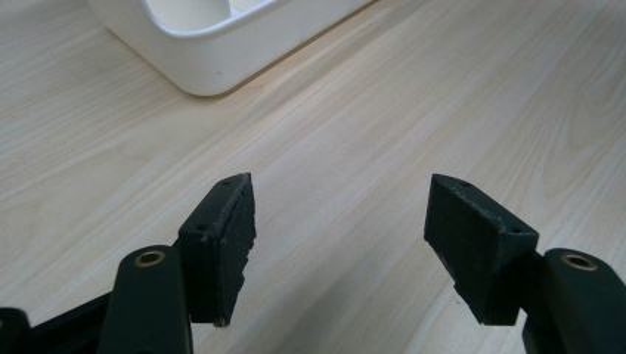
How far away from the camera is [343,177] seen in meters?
0.174

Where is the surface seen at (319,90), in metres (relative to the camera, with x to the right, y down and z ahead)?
(0.004, -0.056, 0.208)

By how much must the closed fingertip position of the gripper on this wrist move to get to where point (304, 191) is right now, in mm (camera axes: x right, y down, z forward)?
(-14, 0, 55)

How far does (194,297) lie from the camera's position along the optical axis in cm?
7.0

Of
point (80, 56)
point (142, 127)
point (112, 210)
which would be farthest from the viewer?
point (80, 56)

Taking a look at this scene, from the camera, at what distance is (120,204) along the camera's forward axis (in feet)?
0.527

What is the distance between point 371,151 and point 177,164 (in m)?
0.108

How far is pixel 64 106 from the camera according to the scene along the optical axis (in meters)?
0.193

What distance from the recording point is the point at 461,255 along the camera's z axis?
0.083 metres

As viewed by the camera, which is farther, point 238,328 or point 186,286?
point 238,328

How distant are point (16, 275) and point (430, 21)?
302 millimetres

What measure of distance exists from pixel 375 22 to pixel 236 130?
146mm

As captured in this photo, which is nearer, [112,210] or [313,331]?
[313,331]

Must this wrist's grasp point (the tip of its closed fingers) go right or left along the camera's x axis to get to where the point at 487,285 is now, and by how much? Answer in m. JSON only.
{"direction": "right", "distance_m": 0.030}

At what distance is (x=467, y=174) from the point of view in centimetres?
17.8

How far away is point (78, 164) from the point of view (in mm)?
172

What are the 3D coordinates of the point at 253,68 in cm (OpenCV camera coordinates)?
(-3.7, -6.7, 19.6)

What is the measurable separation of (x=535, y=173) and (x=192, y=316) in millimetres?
191

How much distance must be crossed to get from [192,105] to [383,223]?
0.439 ft

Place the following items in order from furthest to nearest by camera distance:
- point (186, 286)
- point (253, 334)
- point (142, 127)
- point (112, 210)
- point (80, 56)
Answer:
1. point (80, 56)
2. point (142, 127)
3. point (112, 210)
4. point (253, 334)
5. point (186, 286)

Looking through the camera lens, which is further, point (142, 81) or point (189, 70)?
point (142, 81)

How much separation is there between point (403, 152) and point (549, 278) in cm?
12.7

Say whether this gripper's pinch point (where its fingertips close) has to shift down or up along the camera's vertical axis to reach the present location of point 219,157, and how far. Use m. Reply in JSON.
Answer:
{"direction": "up", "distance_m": 0.019}

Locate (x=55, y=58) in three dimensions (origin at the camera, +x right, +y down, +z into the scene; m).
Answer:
(-0.175, -0.081, 0.216)

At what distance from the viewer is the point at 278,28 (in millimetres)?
189

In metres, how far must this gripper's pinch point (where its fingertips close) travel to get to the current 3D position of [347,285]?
0.052

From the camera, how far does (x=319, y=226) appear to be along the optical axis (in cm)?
15.9
